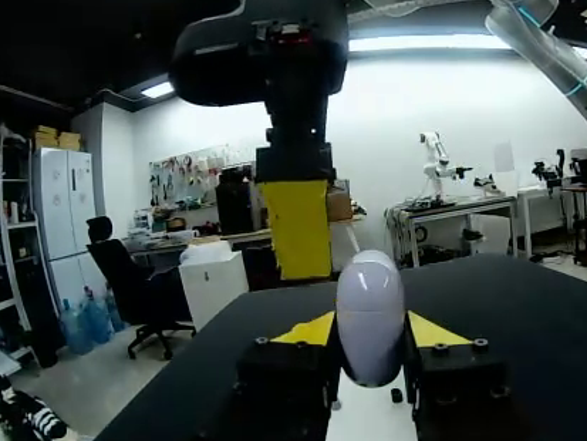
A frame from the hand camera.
Along the camera's viewing axis, the spot at pixel (152, 187) is 3.6 meters out.
Measured from the camera, the case at (370, 326) is 0.1 meters away.
From where the picture was taken, the spot at pixel (408, 161) is about 2.9 meters away.
As the crow flies, the case at (370, 326) to the spot at pixel (196, 187) is 3.6 meters.
In this image, the depth of the spot at pixel (196, 187) is roughly 3.4 meters.
